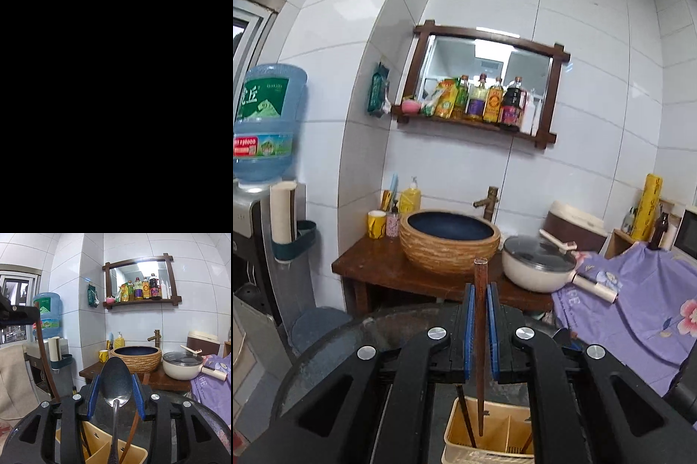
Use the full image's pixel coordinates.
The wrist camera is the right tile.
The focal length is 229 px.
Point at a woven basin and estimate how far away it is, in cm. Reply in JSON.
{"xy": [451, 244], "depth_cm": 70.5}
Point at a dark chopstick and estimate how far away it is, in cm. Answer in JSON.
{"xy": [466, 419], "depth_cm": 21.3}
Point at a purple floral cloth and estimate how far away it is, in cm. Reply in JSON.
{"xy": [669, 323], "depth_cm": 58.9}
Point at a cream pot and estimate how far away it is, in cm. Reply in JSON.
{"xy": [534, 270], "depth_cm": 72.8}
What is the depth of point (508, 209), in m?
1.13
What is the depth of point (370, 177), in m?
0.90
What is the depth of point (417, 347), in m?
0.07
